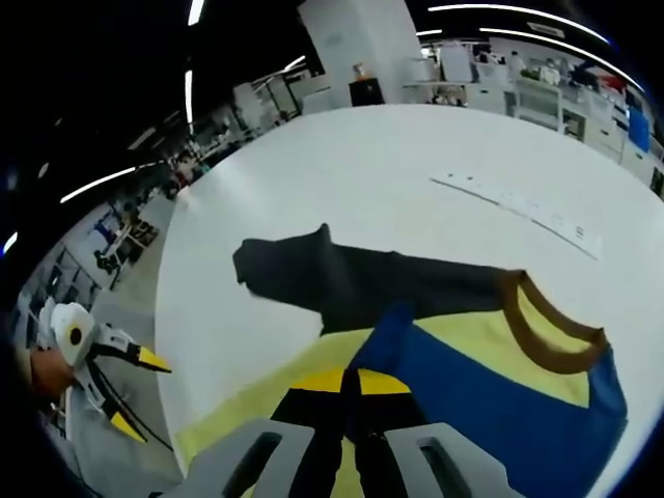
From the camera's viewpoint, the closer of pixel [385, 391] and pixel [245, 277] is pixel [385, 391].
Pixel [329, 293] lies at roughly 236 millimeters from the camera.
Checking pixel [192, 425] against pixel [214, 299], the farther from the camera turns out to be pixel [214, 299].
Pixel [326, 295] appears at a camera distance of 236 millimeters.
From the lens, pixel [438, 257] is about 223 millimeters away.
